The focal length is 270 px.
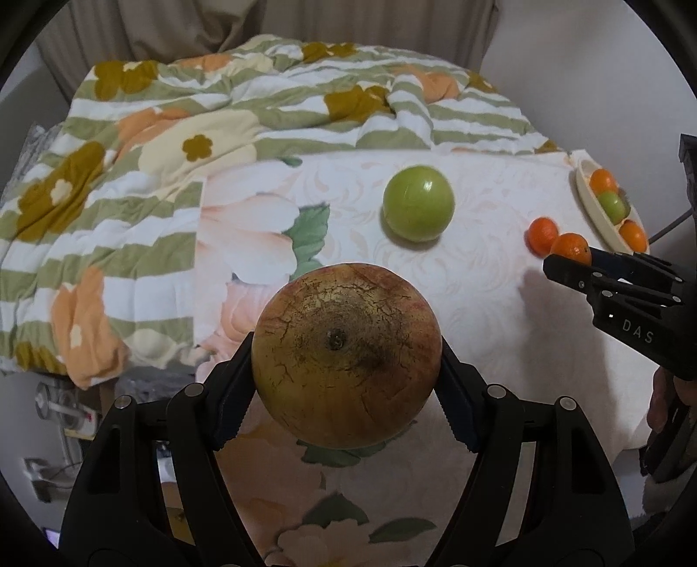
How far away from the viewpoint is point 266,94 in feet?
1.89

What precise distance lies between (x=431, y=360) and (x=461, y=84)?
41.16 inches

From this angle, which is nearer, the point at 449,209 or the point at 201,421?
the point at 201,421

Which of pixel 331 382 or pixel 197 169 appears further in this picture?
pixel 197 169

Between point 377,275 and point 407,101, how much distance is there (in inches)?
23.56

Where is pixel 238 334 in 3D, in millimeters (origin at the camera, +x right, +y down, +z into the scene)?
(-68, 42, 154)

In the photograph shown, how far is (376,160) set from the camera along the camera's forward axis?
0.785 feet

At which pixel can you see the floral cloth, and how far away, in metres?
(262, 227), 0.192 metres

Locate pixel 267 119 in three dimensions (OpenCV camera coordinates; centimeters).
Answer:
(-17.3, -32.1, 50.5)

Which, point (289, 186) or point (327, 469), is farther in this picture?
point (289, 186)

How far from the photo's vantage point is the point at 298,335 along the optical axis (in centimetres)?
7.8

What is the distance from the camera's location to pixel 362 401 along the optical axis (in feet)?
0.23

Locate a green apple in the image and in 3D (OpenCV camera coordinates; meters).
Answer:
(418, 208), at (0.046, -0.038, 0.167)

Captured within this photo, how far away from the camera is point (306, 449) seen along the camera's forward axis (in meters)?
0.13

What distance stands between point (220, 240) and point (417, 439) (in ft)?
0.63

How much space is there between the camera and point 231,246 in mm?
181

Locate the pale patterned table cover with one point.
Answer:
(479, 305)

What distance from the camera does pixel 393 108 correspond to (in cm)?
52.0

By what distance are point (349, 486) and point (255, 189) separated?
228 mm

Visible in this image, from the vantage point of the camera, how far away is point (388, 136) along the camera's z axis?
448 millimetres
